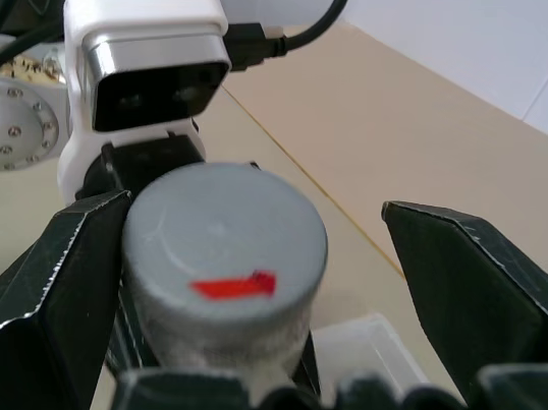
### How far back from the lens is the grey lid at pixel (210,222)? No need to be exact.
approx. 9 centimeters

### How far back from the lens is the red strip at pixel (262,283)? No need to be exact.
approx. 8 centimeters

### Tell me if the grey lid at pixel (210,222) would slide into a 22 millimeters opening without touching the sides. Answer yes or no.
no

